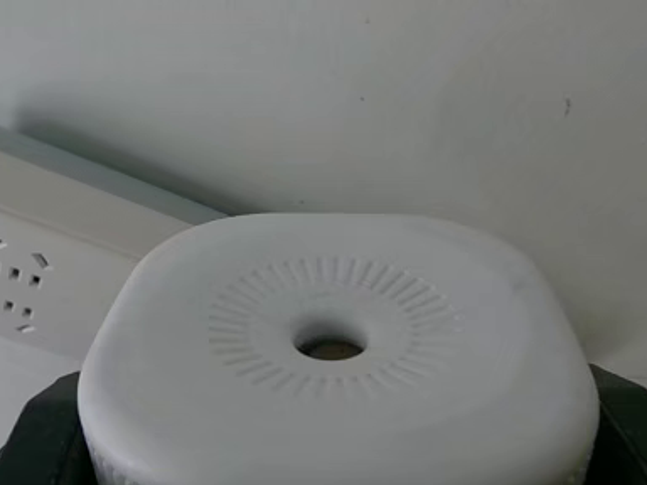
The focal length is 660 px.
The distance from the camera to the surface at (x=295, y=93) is 172 mm.
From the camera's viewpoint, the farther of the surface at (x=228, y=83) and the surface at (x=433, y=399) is the surface at (x=228, y=83).
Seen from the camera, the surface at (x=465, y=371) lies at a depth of 70 mm.
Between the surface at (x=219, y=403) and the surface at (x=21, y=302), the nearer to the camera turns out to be the surface at (x=219, y=403).
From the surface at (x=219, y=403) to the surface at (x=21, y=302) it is 159 mm.
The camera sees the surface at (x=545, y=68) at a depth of 159 mm.
